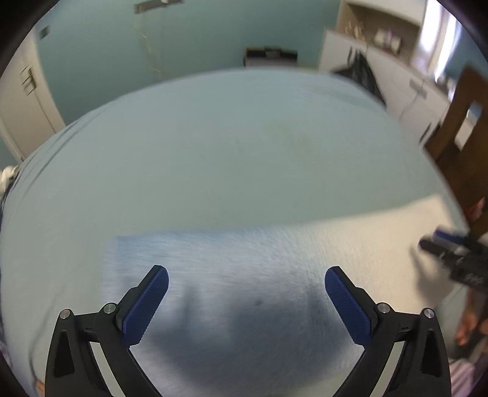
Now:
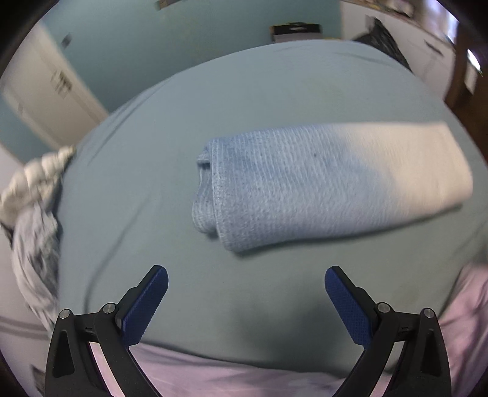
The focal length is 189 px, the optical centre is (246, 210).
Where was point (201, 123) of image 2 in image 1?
[116, 161]
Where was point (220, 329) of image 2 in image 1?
out of view
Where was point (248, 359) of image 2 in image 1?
out of view
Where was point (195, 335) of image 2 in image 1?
out of view
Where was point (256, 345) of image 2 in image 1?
out of view
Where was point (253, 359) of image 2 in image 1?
out of view
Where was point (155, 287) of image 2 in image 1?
on the gripper
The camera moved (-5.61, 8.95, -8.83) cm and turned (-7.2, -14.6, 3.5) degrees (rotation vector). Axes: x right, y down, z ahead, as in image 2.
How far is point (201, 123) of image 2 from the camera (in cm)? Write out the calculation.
Same point in image 1: (116, 161)
Lens distortion: too large to triangulate
Depth ≈ 38.9 cm
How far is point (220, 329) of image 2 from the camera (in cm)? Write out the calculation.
Same point in image 1: out of view, so can't triangulate
Depth ≈ 22.3 cm
